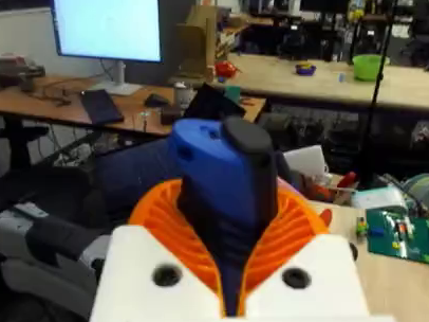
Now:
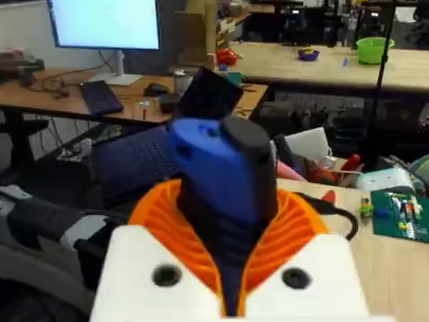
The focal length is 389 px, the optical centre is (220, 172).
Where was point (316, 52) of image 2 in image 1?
[313, 67]
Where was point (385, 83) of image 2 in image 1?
[380, 100]
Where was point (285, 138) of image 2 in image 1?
[284, 154]
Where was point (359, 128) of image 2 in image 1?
[355, 141]
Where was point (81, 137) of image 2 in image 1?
[79, 142]
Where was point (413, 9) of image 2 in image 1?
[407, 26]
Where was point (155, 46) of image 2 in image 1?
[157, 58]
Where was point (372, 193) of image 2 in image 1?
[367, 211]
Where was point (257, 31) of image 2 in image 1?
[254, 41]
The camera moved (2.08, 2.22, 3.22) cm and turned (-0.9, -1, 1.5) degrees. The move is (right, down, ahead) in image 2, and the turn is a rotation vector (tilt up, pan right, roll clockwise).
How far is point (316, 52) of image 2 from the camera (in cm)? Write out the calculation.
In image 1: (313, 67)
Lens distortion: small
With the camera's turn undone = (313, 67) rotated by (0.9, 1, -1.5) degrees = (318, 57)
Shift in y = 57 − 52 = 5 px, too small to triangulate
Estimated depth ≈ 244.0 cm
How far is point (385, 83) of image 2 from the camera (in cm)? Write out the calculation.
In image 1: (380, 100)
Lens distortion: small
With the camera's turn undone = (380, 100) rotated by (0.9, 1, -1.5) degrees = (386, 89)
Shift in y = 89 − 83 = 6 px, too small to triangulate
Estimated depth ≈ 200.9 cm
